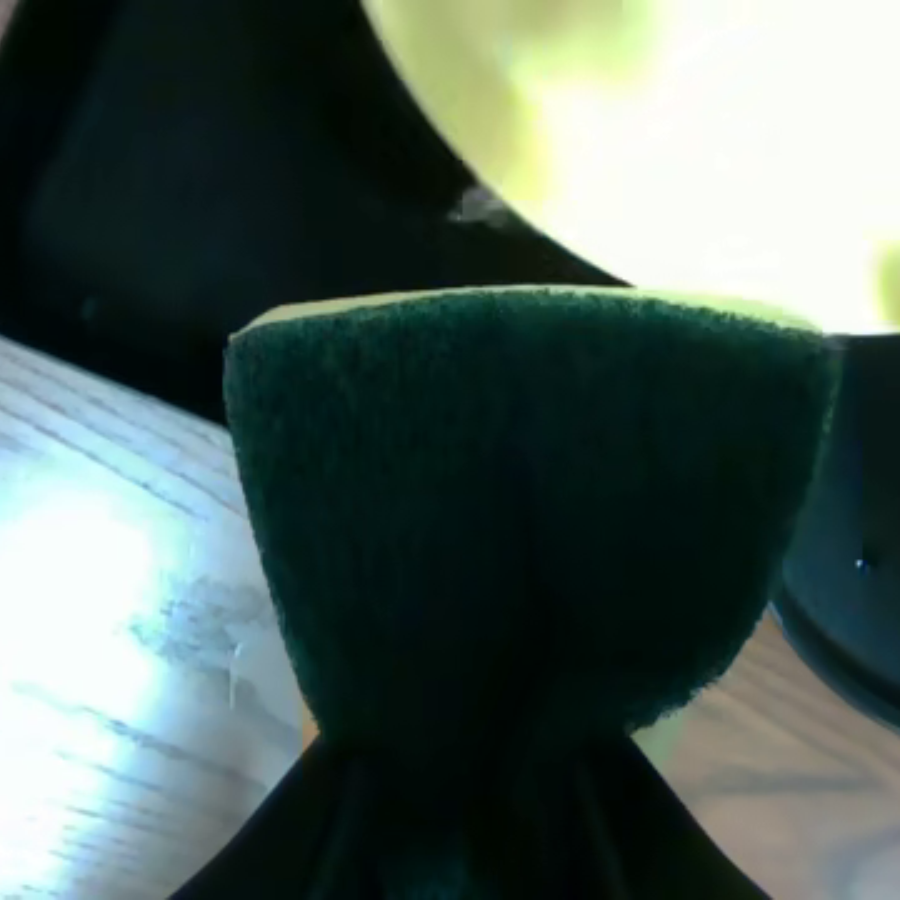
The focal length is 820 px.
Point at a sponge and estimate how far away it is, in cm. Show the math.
Position in the image: (526, 451)
Edges: (271, 582), (757, 618)
Span in pixels = sqrt((757 - 271)^2 + (618 - 582)^2) = 487 px
Actual span: about 5.0 cm
Distance = focal length * actual span / span in pixels = 820 * 5.0 / 487 = 8.4 cm
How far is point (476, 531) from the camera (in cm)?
7.8
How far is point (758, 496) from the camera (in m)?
0.080
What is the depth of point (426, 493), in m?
0.077
